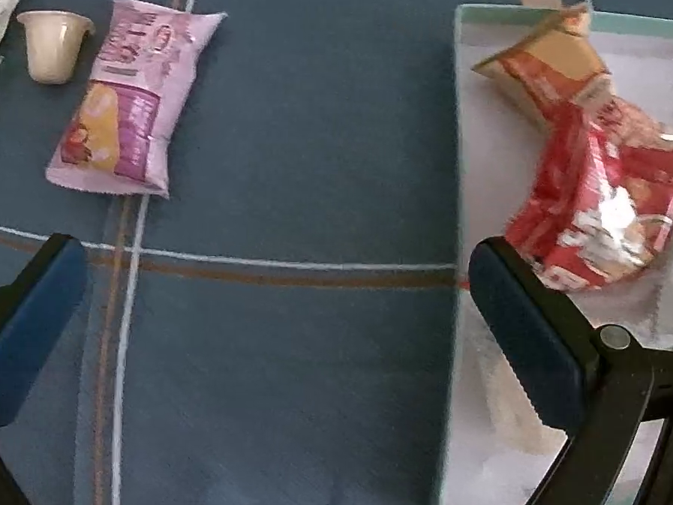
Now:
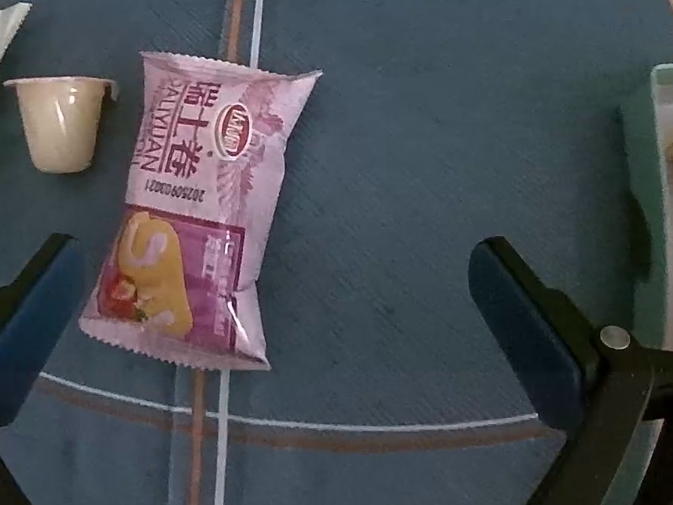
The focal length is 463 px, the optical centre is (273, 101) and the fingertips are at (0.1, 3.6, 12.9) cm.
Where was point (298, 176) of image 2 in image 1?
[204, 82]
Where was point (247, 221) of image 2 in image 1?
[162, 93]
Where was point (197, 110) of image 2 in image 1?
[140, 27]
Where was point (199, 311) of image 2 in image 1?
[124, 145]
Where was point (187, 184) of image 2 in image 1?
[127, 67]
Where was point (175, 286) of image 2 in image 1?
[111, 128]
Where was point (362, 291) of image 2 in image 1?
[239, 155]
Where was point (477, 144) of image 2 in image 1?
[334, 63]
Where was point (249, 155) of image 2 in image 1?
[169, 53]
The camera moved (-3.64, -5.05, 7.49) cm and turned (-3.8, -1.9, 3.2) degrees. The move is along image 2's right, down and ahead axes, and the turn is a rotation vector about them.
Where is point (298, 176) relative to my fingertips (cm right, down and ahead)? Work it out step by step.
Same point in image 1: (204, 82)
Lens distortion: small
Without the rotation = (204, 82) rotated by (3.8, 1.9, -3.2) degrees = (218, 55)
Parallax in y = 55 − 176 = -121 px
Pixels from centre = 55 − 101 = -46 px
Depth = (focal length × move down − pixels from centre × move ahead) ÷ parallax = (463 × (-5.05) − (-46) × 7.49) ÷ (-121) = (-2338.15 − (-344.54)) ÷ (-121) = -1993.61 ÷ (-121) = 16.5 cm
Right of the camera = (x − centre x) × depth ÷ focal length = (298 − 273) × 16.5 ÷ 463 = 0.9 cm
Down from the camera = (y − centre y) × depth ÷ focal length = (176 − 101) × 16.5 ÷ 463 = 2.7 cm
From the fingertips = (right, down, depth) − fingertips = (0.9, 2.7, 16.5) − (0.1, 3.6, 12.9) = (0.8, -0.9, 3.6) cm
If I closed now, would that point be between the fingertips? no
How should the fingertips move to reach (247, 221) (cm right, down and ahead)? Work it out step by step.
Same point in image 1: (162, 93)
Lens distortion: small
Without the rotation = (162, 93) rotated by (3.8, 1.9, -3.2) degrees = (177, 68)
Parallax in y = 68 − 221 = -153 px
Pixels from centre = 68 − 101 = -33 px
Depth = (focal length × move down − pixels from centre × move ahead) ÷ parallax = (463 × (-5.05) − (-33) × 7.49) ÷ (-153) = (-2338.15 − (-247.17)) ÷ (-153) = -2090.98 ÷ (-153) = 13.7 cm
Right of the camera = (x − centre x) × depth ÷ focal length = (247 − 273) × 13.7 ÷ 463 = -0.8 cm
Down from the camera = (y − centre y) × depth ÷ focal length = (221 − 101) × 13.7 ÷ 463 = 3.6 cm
From the fingertips = (right, down, depth) − fingertips = (-0.8, 3.6, 13.7) − (0.1, 3.6, 12.9) = (-0.9, 0.0, 0.8) cm
If I closed now, would that point be between the fingertips? maybe
